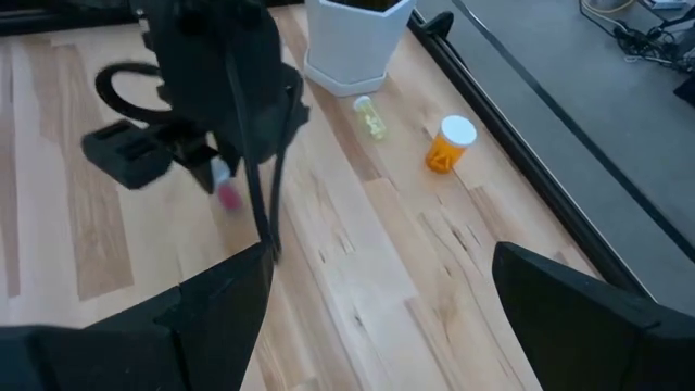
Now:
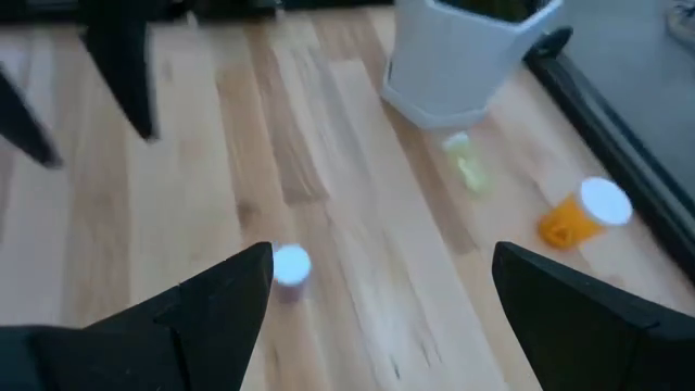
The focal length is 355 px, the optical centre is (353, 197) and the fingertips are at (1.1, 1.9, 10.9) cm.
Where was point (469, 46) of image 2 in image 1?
[356, 30]
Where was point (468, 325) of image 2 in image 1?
[374, 227]
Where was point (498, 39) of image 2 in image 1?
[374, 23]
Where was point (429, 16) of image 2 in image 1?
[326, 11]
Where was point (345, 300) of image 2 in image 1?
[285, 218]
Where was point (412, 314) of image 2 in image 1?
[332, 223]
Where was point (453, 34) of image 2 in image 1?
[344, 22]
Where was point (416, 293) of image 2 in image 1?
[335, 210]
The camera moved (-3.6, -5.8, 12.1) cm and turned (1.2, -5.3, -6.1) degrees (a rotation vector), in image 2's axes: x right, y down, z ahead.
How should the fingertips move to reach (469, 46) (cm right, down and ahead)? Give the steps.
Same point in image 1: (356, 30)
Lens distortion: small
Corrected for the turn = (356, 30) rotated by (-1.2, 5.3, 6.1) degrees = (406, 41)
Shift in x = 406 - 469 = -63 px
Pixels from centre = 406 - 353 = 53 px
Depth = (focal length * move right - pixels from centre * move ahead) / shift = (355 * (-3.6) - 53 * 12.1) / (-63) = (-1278 - 641.3) / (-63) = -1919.3 / (-63) = 30.5 cm
Right of the camera: about 10.1 cm
Down from the camera: about -13.1 cm
Offset = (right, down, depth) - fingertips = (10.1, -13.1, 30.5) - (1.1, 1.9, 10.9) = (9.0, -15.0, 19.6) cm
Is that point where the fingertips would close? no
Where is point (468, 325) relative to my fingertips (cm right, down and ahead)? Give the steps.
Same point in image 1: (374, 227)
Lens distortion: small
Corrected for the turn = (374, 227) rotated by (-1.2, 5.3, 6.1) degrees = (403, 239)
Shift in y = 239 - 325 = -86 px
Pixels from centre = 239 - 197 = 42 px
Depth = (focal length * move down - pixels from centre * move ahead) / shift = (355 * (-5.8) - 42 * 12.1) / (-86) = (-2059 - 508.2) / (-86) = -2567.2 / (-86) = 29.9 cm
Right of the camera: about 9.8 cm
Down from the camera: about 10.9 cm
Offset = (right, down, depth) - fingertips = (9.8, 10.9, 29.9) - (1.1, 1.9, 10.9) = (8.7, 9.0, 19.0) cm
Is that point where the fingertips would close? no
